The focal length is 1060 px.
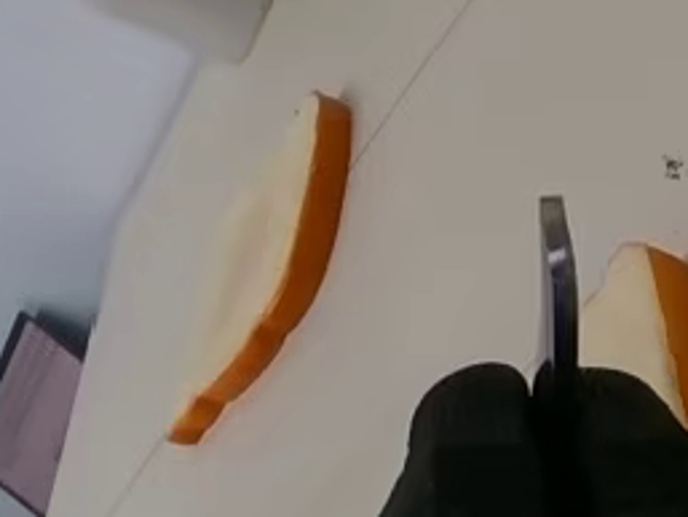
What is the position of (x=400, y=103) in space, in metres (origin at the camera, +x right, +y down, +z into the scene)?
(0.019, -0.050, 0.345)

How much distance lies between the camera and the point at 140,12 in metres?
0.63

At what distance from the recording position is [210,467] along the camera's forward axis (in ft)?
1.36

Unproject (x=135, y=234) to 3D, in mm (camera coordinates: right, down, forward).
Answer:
(-165, -18, 858)

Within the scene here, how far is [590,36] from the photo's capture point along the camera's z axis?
0.23m

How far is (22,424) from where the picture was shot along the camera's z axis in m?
1.23

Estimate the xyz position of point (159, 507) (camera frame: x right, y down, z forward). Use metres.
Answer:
(-0.081, 0.110, 0.469)

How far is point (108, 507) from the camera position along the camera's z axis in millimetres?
578

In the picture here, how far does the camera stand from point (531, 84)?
9.95 inches

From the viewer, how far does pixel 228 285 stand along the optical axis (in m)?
0.43

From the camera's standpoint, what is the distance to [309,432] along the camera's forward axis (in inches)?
12.54

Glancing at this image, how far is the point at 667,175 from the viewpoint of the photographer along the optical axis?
0.18 metres
